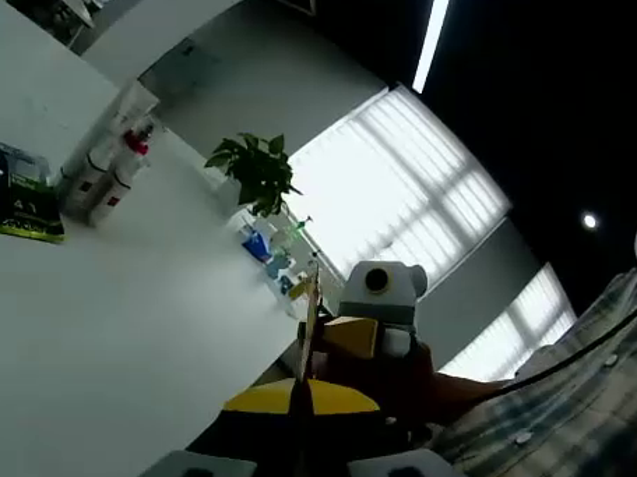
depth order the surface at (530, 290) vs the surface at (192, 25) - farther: the surface at (530, 290)
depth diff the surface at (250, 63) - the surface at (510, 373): 0.4m
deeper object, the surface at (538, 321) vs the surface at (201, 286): the surface at (538, 321)
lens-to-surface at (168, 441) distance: 0.2m
